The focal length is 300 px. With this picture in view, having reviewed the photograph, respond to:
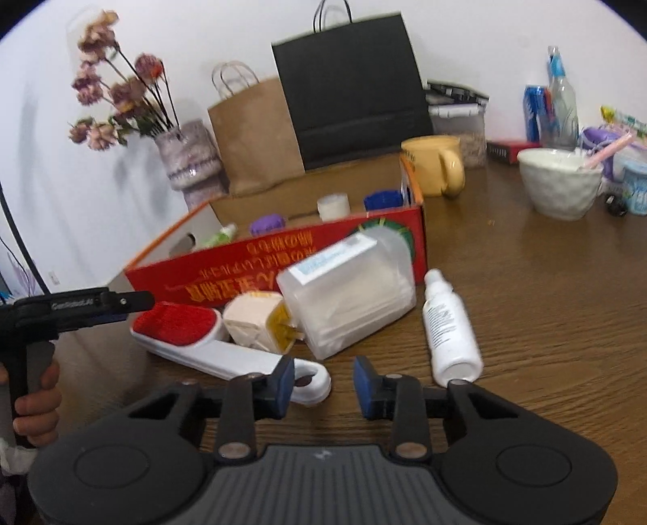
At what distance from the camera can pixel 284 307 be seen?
0.707 ft

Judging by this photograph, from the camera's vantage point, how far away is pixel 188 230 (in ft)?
1.383

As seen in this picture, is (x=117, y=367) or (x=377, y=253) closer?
(x=377, y=253)

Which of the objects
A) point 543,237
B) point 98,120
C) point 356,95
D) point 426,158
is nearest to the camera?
point 543,237

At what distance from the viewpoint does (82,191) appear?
812 mm

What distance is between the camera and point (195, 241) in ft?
1.419

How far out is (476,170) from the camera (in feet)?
1.568

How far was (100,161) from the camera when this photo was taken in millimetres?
731

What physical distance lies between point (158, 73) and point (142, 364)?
494mm

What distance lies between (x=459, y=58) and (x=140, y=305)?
2.324ft

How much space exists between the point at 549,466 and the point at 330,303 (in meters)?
0.156

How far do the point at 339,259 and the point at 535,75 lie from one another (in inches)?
27.13

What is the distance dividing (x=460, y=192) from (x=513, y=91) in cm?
38.5

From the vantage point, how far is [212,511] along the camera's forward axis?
0.037 meters

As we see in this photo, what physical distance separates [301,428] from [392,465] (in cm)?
12.8

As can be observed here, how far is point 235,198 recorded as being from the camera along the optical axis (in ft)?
1.539

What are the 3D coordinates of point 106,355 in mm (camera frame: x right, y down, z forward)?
(-270, 79, 295)

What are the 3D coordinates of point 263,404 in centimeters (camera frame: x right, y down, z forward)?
(-2.0, 3.7, 9.2)

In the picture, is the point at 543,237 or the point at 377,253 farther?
the point at 543,237

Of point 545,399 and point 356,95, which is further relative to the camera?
point 356,95

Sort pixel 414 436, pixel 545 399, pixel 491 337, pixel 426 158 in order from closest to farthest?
pixel 414 436
pixel 545 399
pixel 491 337
pixel 426 158

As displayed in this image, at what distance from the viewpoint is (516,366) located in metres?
0.156

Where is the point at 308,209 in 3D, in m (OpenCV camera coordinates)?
(-0.026, -0.127, 0.457)
